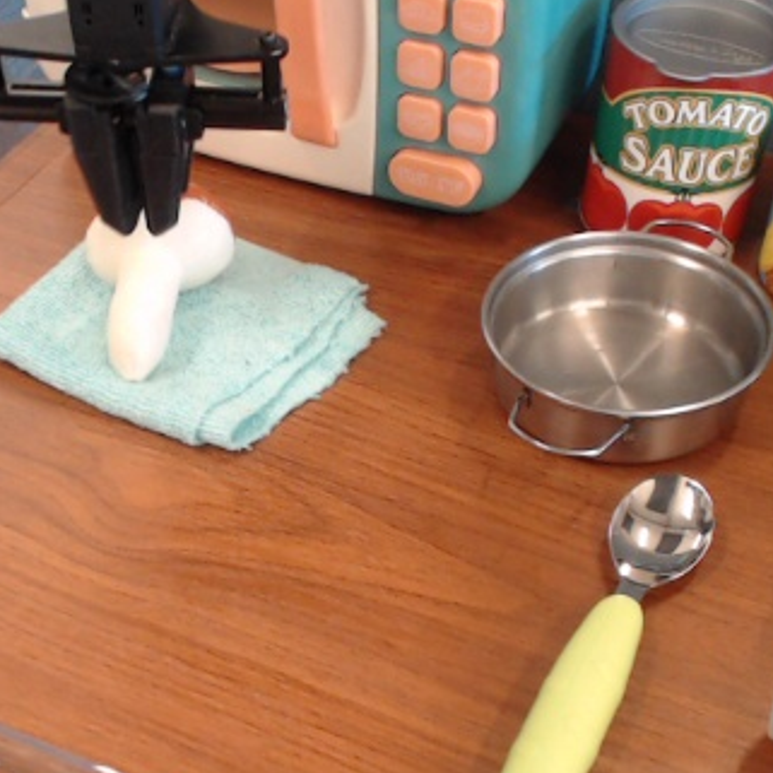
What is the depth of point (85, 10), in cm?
44.9
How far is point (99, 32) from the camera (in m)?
0.454
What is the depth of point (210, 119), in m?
0.481
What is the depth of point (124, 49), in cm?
45.8
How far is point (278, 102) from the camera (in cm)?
47.5
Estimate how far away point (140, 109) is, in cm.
48.1
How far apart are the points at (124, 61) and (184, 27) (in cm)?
2.6
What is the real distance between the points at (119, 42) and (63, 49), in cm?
2.1
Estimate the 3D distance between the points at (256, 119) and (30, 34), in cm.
7.7
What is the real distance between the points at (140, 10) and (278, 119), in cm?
5.7
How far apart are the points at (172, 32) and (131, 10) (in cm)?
2.3
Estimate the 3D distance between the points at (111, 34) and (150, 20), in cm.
1.4
